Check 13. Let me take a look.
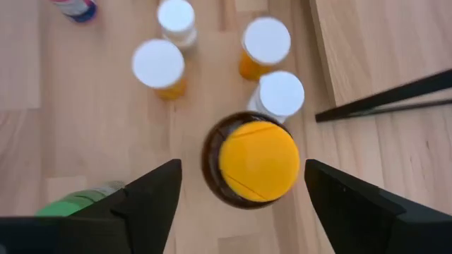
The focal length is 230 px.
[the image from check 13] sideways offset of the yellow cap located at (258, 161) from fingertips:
Right by 0.009 m.
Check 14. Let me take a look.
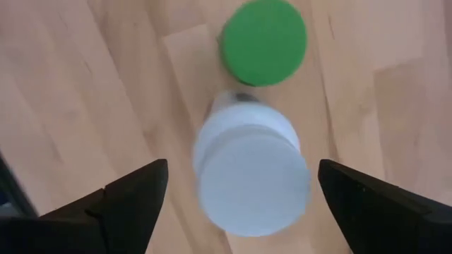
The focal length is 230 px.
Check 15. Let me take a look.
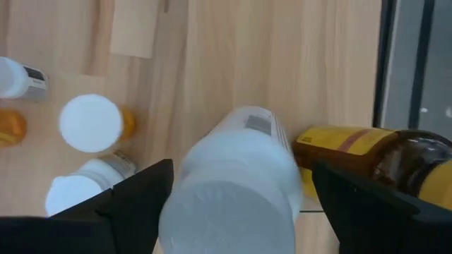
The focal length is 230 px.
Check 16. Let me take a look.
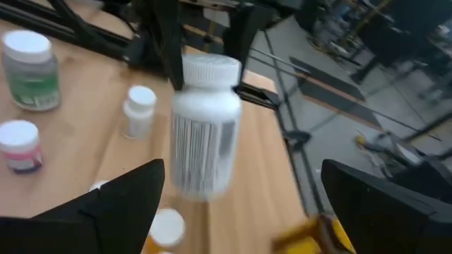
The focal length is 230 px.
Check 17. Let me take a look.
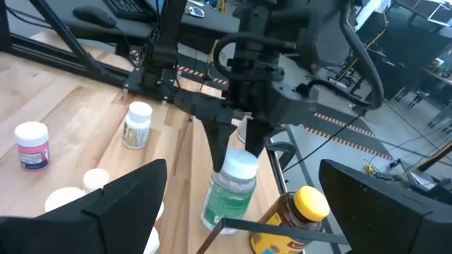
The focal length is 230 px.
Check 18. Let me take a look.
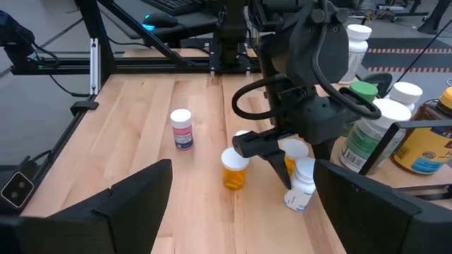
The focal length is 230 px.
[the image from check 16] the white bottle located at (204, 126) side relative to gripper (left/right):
Left.
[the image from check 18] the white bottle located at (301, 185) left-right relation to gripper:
Right.
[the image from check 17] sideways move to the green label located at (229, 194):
Left by 0.004 m.
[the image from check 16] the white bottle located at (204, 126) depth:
0.191 m.
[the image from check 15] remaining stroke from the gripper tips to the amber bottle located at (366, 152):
0.027 m.
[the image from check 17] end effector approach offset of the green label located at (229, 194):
0.153 m.
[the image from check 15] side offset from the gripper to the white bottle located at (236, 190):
Left by 0.007 m.
